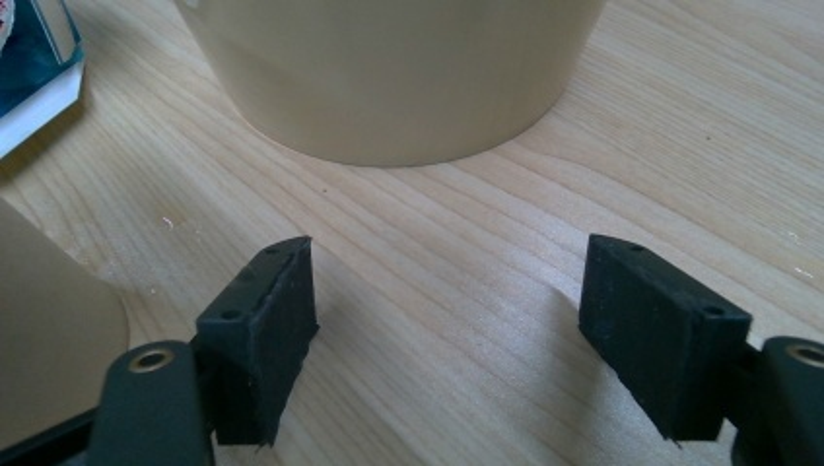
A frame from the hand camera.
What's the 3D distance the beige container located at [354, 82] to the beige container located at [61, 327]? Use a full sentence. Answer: The 3D distance between the beige container located at [354, 82] and the beige container located at [61, 327] comes to 8.1 centimeters.
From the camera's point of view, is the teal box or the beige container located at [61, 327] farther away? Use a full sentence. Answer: Comparing how far the beige container located at [61, 327] and the teal box are from the camera, the farther is the teal box.
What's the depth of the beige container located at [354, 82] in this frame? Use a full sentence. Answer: Relative to the camera, the beige container located at [354, 82] sits at a depth of 10.3 centimeters.
